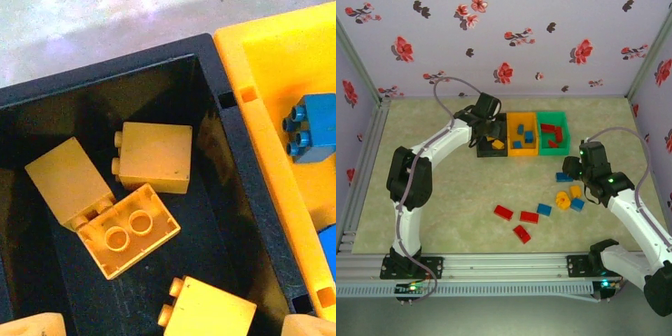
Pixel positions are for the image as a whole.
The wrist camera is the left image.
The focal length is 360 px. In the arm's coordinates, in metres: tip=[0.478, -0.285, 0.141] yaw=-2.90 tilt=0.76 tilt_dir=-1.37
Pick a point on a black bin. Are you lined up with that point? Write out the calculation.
Black bin: pixel (82, 76)
Where the gripper would land if lowered straight down: (166, 298)
Gap right in the picture ~ -0.039 m
Gap up in the picture ~ 0.094 m
Picture right, in the arm's axes = (cos(yaw), sin(yaw)) = (cos(-2.90), sin(-2.90)) = (-0.971, -0.239)
Picture up, in the arm's axes = (-sin(yaw), cos(yaw)) = (0.239, -0.971)
Move = gap right * picture right + gap up * picture up = -0.039 * (-0.971, -0.239) + 0.094 * (0.239, -0.971) = (0.060, -0.082) m
Target = tip + move = (0.478, -0.285) + (0.060, -0.082) = (0.538, -0.367) m
Distance to move = sqrt(0.060**2 + (-0.082)**2) = 0.102 m
Lined up (within 0.02 m)? 0.102 >= 0.02, so no
